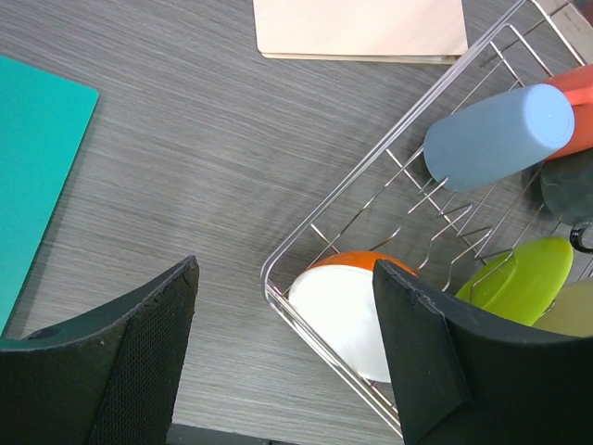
<question>Compute the depth of the bowl at (347, 311) in camera coordinates. Report lengths in m. Just the number.</question>
<answer>0.266</answer>
<question>I'd like the distance from the camera to the spot at (73, 120). Report lengths in m. Just the number.</question>
<answer>0.293</answer>
<question>please estimate depth for the spot at (50, 29)
Report lengths in m. Just the number.</question>
<answer>0.304</answer>
<question>what's the real distance the bowl at (347, 311) to the spot at (181, 398)
Report lengths in m. Just the number.</question>
<answer>0.164</answer>
<question>What's the depth of the spot at (246, 247) in this frame (m)? Just the number.</question>
<answer>0.332</answer>
<question>Tell me how far into the scene the spot at (77, 100) sits, measured from the camera. Report lengths in m. Just the number.</question>
<answer>0.295</answer>
<question>What's the depth to the spot at (22, 303) (m)? Just the number.</question>
<answer>0.281</answer>
<question>How far from the camera would you say the spot at (245, 153) is (m)? Just the number.</question>
<answer>0.340</answer>
